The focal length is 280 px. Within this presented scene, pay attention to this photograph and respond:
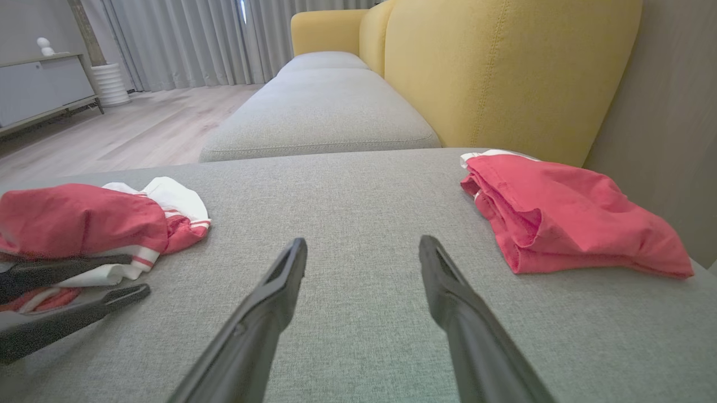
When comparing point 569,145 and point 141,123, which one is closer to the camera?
point 569,145

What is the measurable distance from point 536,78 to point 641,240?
0.440 metres

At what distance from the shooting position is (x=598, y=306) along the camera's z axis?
7.11 inches

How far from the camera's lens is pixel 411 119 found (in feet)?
2.296

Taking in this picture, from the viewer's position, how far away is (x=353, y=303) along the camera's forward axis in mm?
185

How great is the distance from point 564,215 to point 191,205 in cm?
33.1

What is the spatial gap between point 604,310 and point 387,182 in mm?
230

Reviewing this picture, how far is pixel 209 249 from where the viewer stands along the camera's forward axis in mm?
233

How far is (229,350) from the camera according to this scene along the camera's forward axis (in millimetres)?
61

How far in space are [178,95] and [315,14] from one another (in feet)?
5.315

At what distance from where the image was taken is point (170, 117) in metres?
2.158

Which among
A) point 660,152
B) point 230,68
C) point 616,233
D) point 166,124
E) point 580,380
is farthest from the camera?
point 230,68

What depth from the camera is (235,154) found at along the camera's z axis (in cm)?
58.9

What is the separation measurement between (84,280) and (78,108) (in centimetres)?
335.3

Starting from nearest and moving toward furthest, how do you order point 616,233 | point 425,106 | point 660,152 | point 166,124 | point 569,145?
point 616,233, point 660,152, point 569,145, point 425,106, point 166,124

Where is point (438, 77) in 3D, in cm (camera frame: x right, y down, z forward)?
(20.3, -31.3, 72.5)

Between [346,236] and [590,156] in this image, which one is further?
[590,156]

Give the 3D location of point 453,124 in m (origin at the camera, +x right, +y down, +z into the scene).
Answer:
(0.218, -0.176, 0.652)

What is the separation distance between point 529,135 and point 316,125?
45.5 cm

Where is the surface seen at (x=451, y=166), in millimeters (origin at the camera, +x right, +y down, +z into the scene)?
(126, -47, 383)

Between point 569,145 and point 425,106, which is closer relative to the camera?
point 569,145

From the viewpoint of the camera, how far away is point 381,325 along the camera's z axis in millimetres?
170

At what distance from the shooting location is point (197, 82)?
10.887 ft
